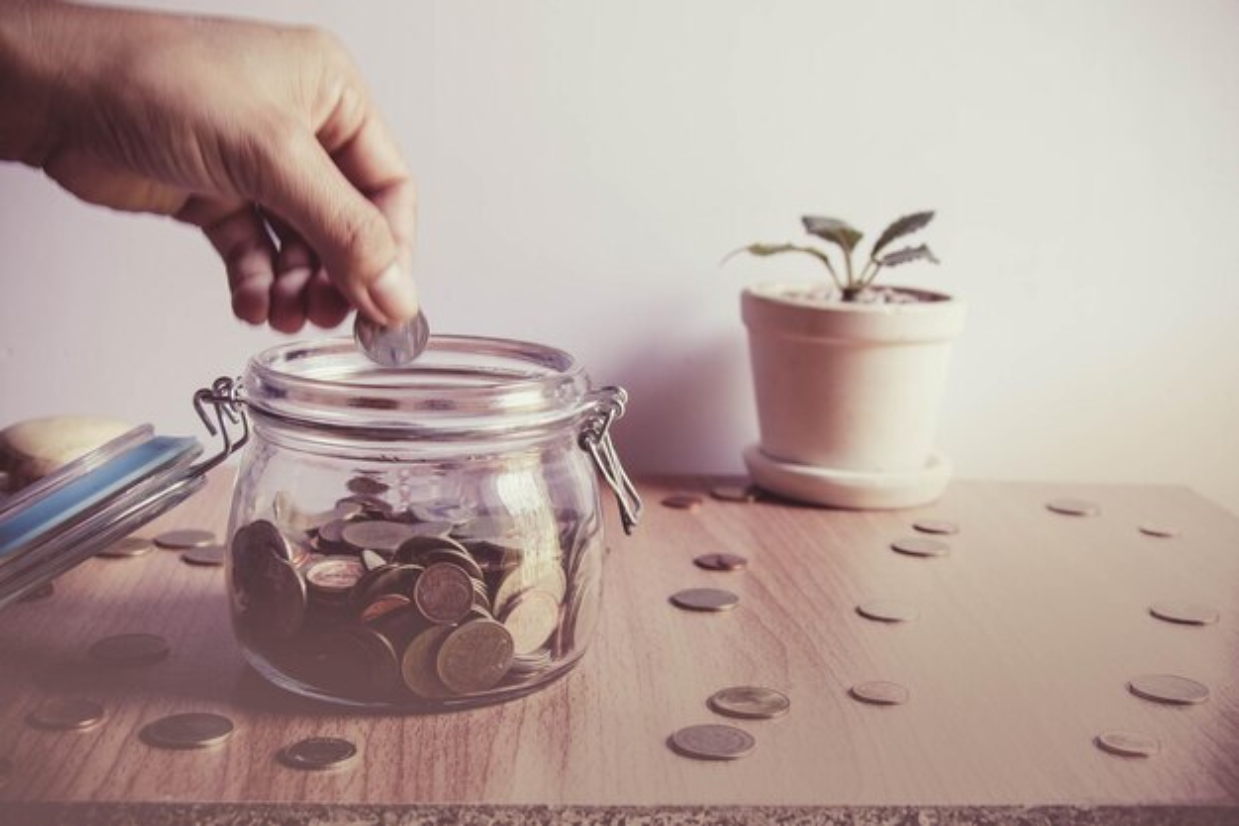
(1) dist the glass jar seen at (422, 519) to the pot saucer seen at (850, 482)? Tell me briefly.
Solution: 27.1 centimeters or so.
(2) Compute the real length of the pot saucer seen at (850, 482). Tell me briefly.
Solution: Maybe 8.0 centimeters.
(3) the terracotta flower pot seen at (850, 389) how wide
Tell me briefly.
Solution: About 10.2 centimeters, judging by the image.
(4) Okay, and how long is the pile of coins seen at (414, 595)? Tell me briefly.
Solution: Estimated 10.8 centimeters.
